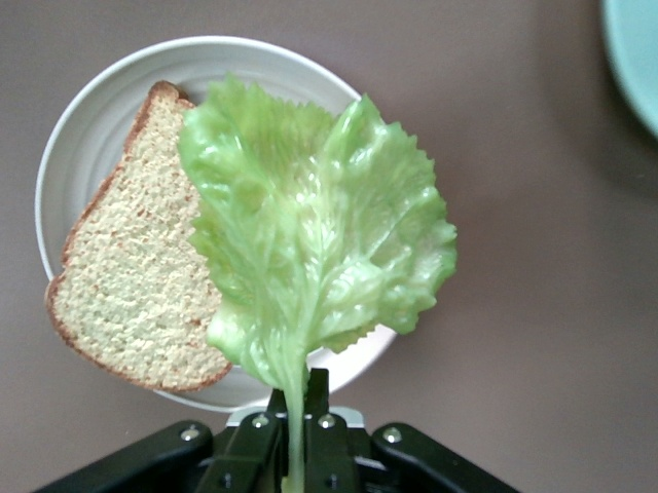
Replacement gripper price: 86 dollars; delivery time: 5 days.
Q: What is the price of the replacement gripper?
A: 86 dollars
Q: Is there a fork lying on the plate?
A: No, there is no fork on the plate.
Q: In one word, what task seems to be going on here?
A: Sandwich-making
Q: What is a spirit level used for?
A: It is used to check whether a surface is perfectly horizontal or vertical.
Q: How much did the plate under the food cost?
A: Can't tell from the photo.
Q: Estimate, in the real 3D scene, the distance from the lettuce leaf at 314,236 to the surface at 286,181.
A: 20 mm.
